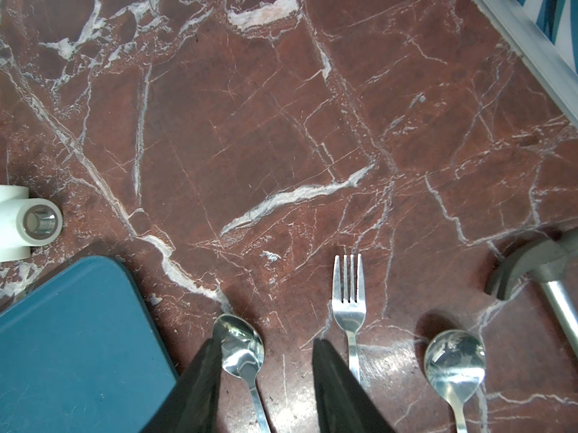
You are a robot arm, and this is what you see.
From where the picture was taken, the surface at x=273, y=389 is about nineteen centimetres away.
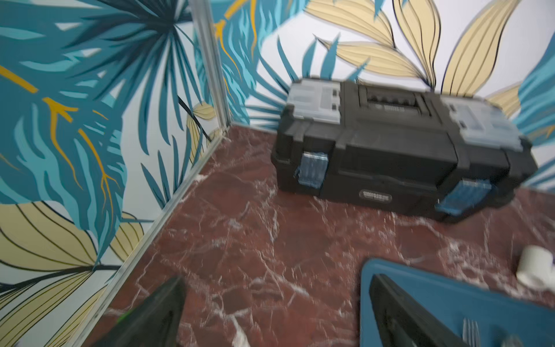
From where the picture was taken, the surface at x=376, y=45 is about forty-one centimetres away.
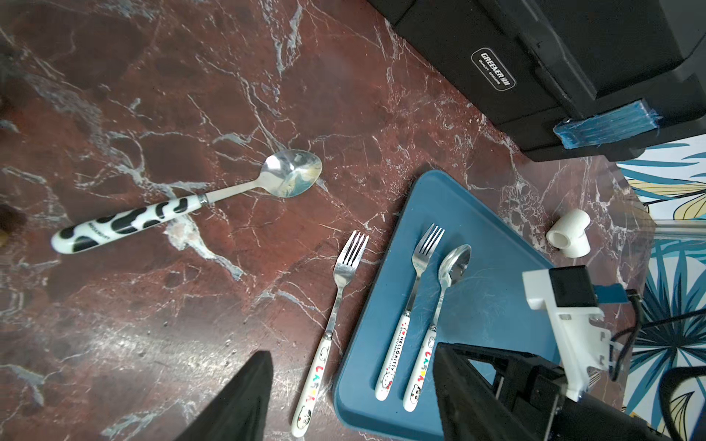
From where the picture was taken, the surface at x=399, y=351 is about twenty-six centimetres away.
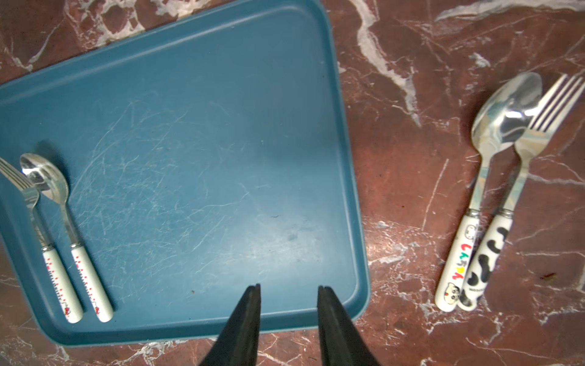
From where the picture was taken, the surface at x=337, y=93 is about sixteen centimetres away.
